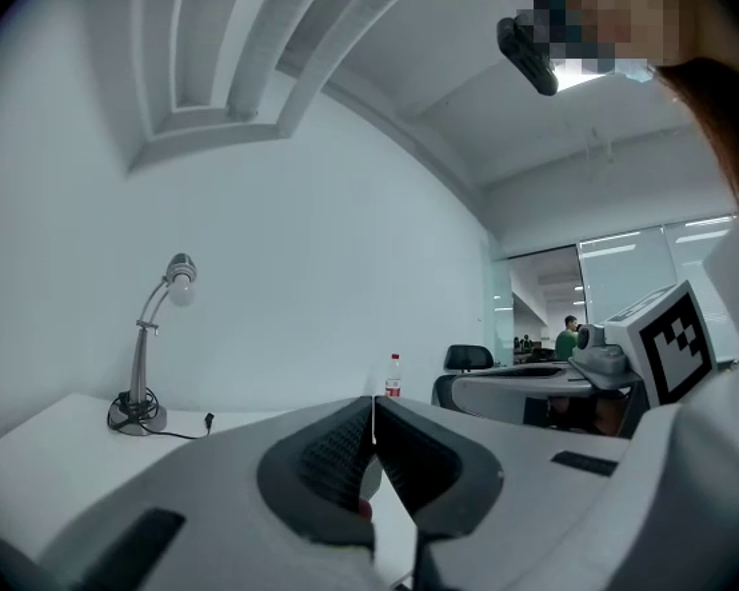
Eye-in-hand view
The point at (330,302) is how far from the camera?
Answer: Depth: 79 cm.
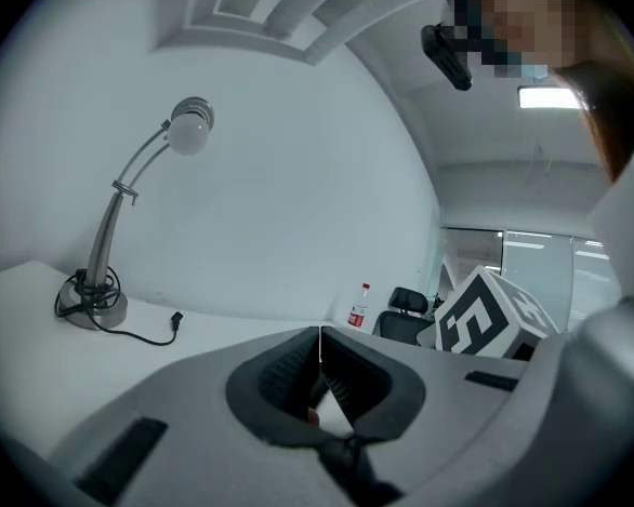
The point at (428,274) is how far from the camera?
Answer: Depth: 175 cm.
